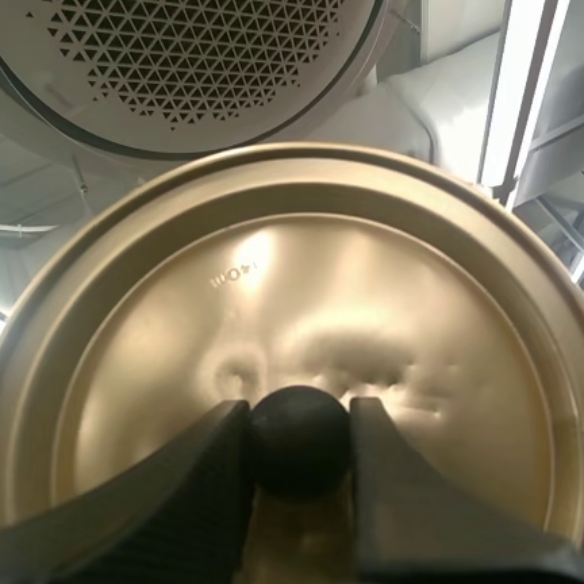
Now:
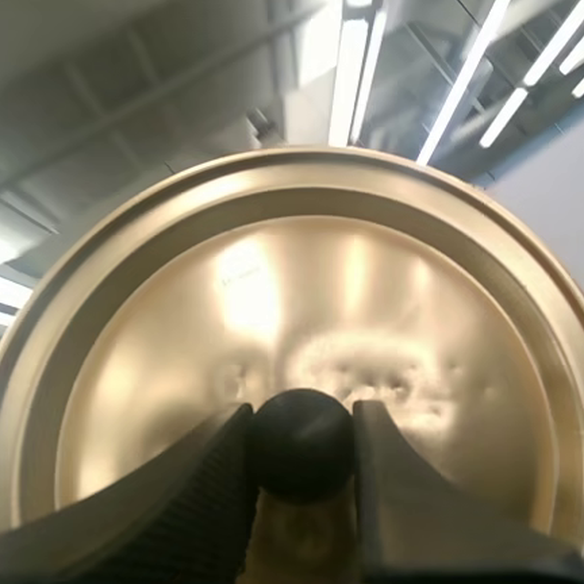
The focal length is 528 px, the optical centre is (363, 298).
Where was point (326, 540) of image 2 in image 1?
moved
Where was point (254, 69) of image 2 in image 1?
hidden
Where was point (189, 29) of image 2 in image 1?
hidden
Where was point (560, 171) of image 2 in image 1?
out of view
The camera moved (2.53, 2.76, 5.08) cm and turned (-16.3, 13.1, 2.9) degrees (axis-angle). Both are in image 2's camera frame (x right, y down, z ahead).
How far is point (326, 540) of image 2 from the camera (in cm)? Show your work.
Same point in image 1: it moved, so can't triangulate
Estimated depth: about 12.9 cm
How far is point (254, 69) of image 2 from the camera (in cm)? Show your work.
Same point in image 1: hidden, so can't triangulate
Estimated depth: about 254.3 cm
